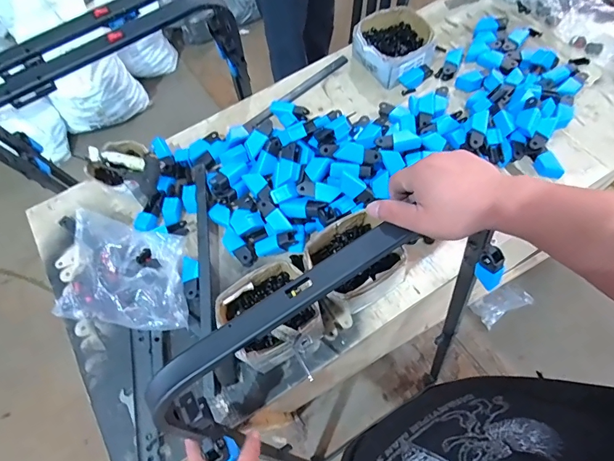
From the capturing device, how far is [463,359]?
1.344m

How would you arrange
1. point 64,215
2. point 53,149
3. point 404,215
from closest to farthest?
point 404,215 → point 64,215 → point 53,149

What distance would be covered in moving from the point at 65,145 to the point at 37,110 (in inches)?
7.54

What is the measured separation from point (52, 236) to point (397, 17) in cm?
95.6

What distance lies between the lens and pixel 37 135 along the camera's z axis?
1.899 m

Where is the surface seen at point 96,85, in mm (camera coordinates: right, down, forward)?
(-986, -677, 1861)

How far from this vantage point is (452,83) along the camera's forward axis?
954 millimetres

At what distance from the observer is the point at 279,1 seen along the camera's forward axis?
1.423 m

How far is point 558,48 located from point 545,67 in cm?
13.9

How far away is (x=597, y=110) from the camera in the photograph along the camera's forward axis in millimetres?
878

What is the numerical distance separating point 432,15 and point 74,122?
172.6 cm

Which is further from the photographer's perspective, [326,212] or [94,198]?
[94,198]

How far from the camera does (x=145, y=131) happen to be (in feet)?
6.938

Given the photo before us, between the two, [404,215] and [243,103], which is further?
[243,103]

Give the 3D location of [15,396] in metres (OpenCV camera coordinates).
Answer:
(-1.115, 0.635, 1.518)

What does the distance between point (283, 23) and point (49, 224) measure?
3.630 feet

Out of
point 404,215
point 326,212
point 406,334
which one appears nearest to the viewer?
point 404,215

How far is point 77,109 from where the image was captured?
187.1 centimetres

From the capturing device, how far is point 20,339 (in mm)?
1638

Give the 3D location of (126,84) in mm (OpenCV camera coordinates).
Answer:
(-912, -737, 2010)

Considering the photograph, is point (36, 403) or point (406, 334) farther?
point (36, 403)

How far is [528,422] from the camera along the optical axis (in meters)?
0.290

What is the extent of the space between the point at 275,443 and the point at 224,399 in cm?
75.2
